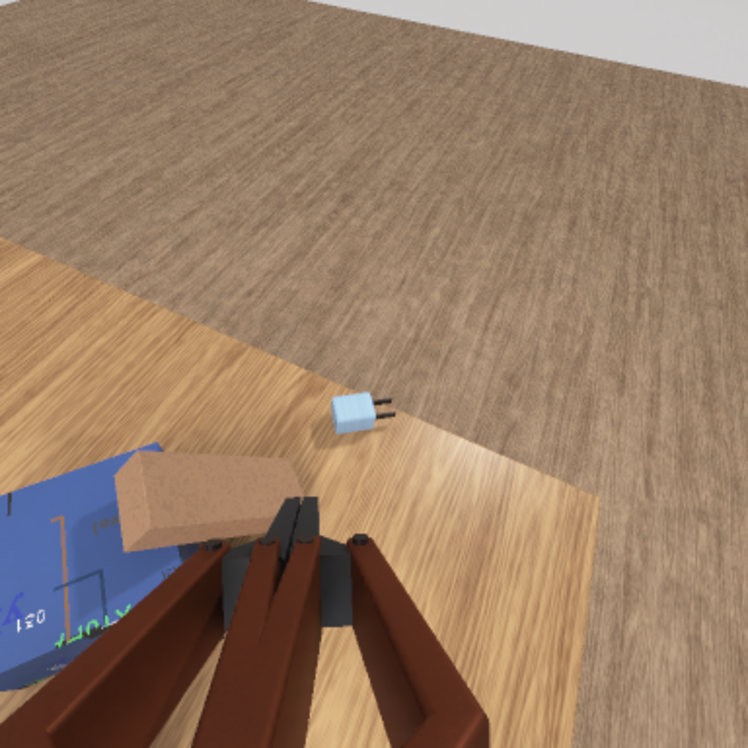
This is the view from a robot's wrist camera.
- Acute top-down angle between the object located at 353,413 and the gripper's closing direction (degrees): 9
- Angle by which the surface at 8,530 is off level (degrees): 0
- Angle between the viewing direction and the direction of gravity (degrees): 35
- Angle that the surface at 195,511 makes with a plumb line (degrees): 43
